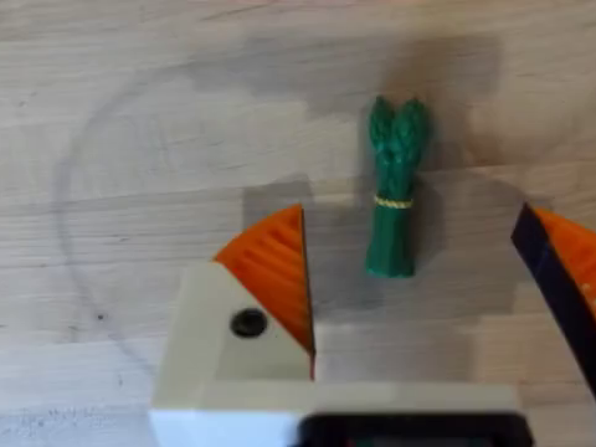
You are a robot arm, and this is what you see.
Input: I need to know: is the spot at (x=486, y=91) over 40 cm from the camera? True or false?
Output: False.
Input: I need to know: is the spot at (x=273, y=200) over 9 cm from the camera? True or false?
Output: True.
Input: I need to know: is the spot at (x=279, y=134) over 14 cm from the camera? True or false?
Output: True.
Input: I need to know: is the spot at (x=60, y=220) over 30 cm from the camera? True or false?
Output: False.
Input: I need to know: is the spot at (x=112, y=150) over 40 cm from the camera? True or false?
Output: False.
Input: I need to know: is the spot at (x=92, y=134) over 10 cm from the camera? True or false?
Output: True.
